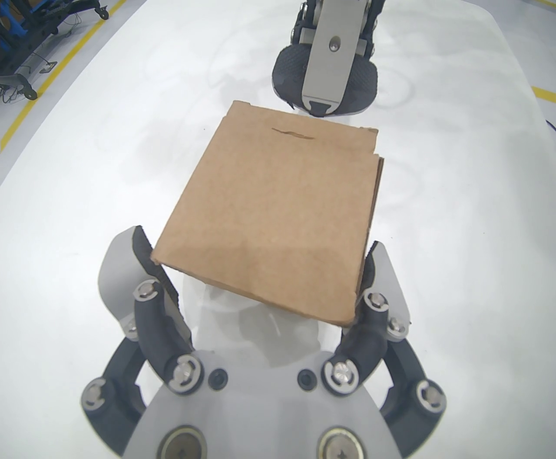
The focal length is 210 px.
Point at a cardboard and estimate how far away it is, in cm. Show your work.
Position in the image: (271, 217)
Edges: (184, 191), (368, 229)
Size in the image = √((368 - 184)² + (229 - 191)²) = 188 px
Actual size ≈ 8.2 cm
Distance = focal length × actual size / size in the image = 210 × 8.2 / 188 = 9.2 cm
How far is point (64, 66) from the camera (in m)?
1.334
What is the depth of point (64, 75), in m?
1.292
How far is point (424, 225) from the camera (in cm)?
17.0
